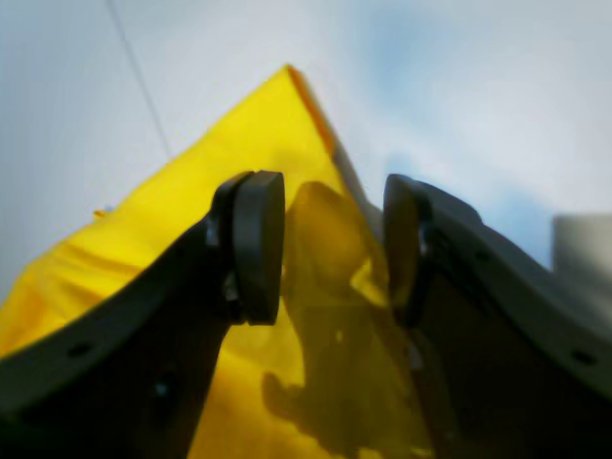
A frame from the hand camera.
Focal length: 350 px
Do you have the table in sight?
Yes
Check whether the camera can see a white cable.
No
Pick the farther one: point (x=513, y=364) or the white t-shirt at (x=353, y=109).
This image doesn't seem to have a white t-shirt in it.
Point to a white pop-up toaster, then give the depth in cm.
I don't see a white pop-up toaster.
